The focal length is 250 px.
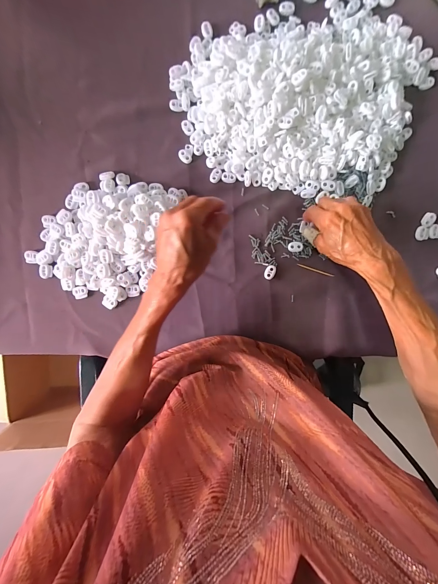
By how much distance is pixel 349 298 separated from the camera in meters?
0.408

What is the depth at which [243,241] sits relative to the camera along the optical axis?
398 millimetres

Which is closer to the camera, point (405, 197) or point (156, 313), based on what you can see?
point (156, 313)

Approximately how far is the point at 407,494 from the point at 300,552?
0.437 ft

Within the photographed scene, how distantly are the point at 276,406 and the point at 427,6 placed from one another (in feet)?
2.022

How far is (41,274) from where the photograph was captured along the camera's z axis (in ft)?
1.269

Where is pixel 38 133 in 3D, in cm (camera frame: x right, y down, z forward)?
(-26.5, -23.3, 37.3)

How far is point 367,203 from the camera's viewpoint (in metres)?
0.396

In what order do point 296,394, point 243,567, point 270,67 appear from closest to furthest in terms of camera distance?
point 243,567, point 296,394, point 270,67

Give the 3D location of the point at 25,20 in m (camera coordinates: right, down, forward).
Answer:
(-0.277, -0.389, 0.363)

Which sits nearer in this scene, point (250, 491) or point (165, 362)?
point (250, 491)

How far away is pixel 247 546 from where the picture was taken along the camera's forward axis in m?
0.153

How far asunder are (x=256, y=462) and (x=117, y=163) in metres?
0.423

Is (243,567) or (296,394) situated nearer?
(243,567)

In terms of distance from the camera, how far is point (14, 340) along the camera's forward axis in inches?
15.82

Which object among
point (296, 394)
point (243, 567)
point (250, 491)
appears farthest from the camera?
point (296, 394)

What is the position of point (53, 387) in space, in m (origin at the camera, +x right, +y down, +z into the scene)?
(-0.592, 0.342, 0.911)

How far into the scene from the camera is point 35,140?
1.228 feet

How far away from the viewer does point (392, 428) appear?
2.745ft

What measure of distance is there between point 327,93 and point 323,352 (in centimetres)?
38.2

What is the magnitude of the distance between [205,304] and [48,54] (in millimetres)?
431

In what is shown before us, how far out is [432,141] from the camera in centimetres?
39.3

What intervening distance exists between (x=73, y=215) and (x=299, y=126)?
360mm
